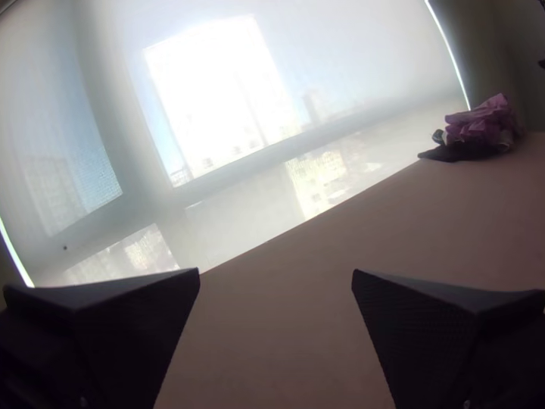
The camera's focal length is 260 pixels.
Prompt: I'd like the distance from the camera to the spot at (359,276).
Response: 4.0 in

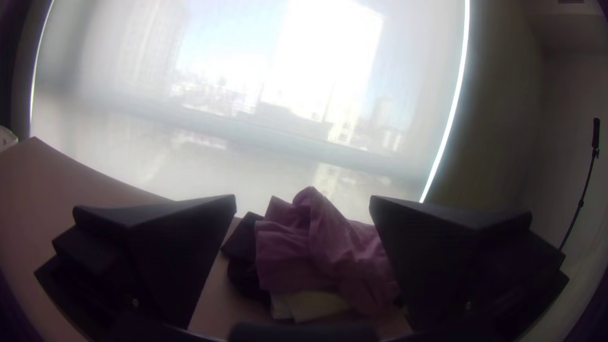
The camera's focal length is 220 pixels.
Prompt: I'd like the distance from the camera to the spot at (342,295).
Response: 10.6 in

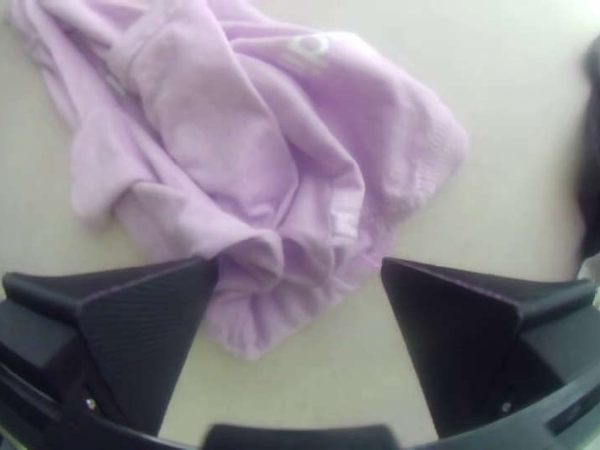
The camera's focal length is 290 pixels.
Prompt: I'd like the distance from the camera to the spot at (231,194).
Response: 4.6 in

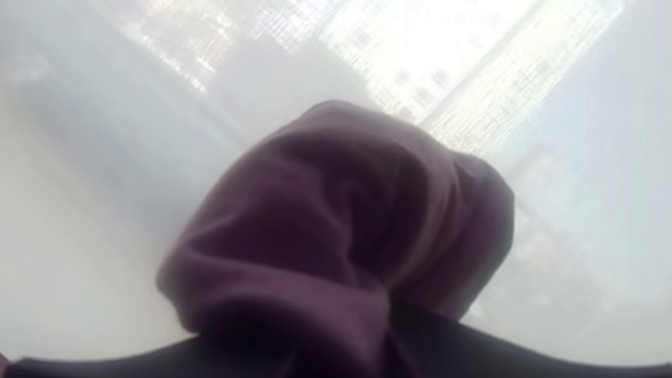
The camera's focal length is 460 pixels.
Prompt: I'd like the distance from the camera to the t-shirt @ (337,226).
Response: 3.1 in

